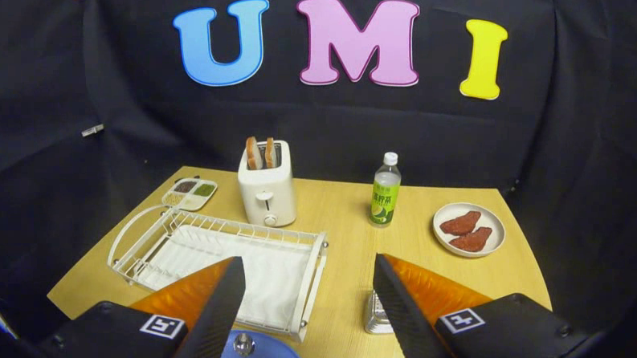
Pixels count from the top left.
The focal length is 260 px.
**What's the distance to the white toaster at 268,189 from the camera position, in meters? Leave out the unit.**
0.57

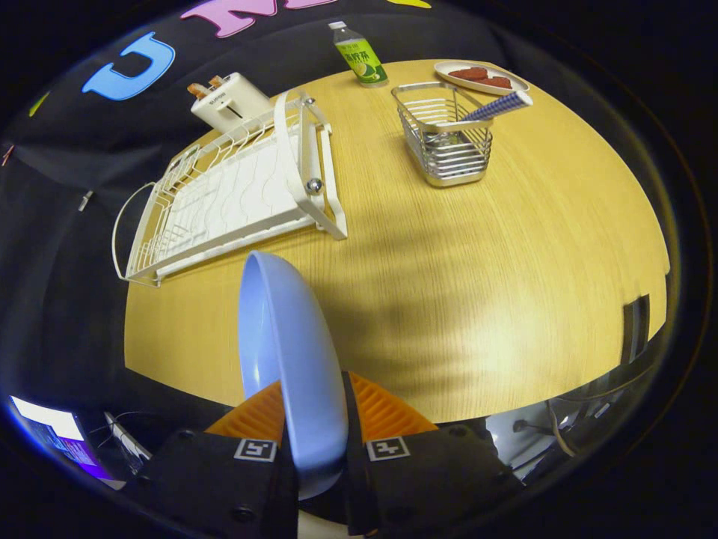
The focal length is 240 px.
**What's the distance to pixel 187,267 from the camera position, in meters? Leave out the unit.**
0.34

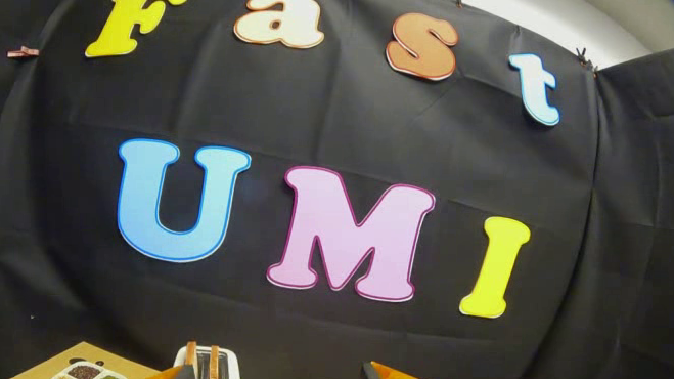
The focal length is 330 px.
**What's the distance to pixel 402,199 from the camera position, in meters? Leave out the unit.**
0.77

